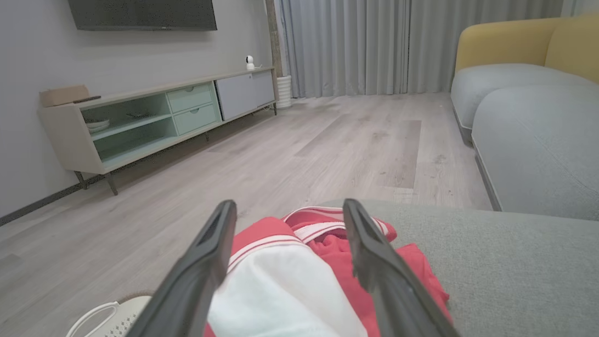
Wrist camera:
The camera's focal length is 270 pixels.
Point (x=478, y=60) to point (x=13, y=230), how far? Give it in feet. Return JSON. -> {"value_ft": 11.0}
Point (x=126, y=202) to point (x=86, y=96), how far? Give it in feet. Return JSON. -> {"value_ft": 2.2}
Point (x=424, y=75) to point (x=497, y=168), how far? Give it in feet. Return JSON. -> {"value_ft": 9.1}
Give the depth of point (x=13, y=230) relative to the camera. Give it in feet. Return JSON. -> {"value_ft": 3.9}
